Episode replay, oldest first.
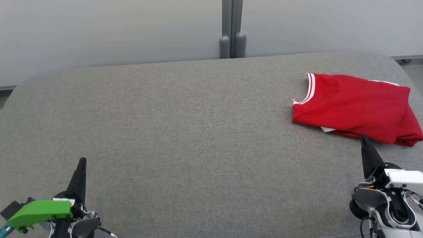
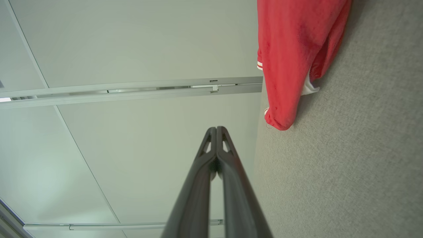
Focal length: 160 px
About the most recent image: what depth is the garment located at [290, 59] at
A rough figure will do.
Around 16 cm.
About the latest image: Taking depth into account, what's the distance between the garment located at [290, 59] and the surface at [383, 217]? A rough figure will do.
Around 15 cm.
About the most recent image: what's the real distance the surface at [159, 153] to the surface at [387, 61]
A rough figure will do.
Around 92 cm.
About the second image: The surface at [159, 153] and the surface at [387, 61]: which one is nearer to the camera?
The surface at [387, 61].
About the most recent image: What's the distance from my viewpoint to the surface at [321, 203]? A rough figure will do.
Around 17 cm.
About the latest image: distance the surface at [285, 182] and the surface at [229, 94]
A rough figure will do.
Around 54 cm.
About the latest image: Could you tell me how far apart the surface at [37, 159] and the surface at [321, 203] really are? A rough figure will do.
Around 132 cm.
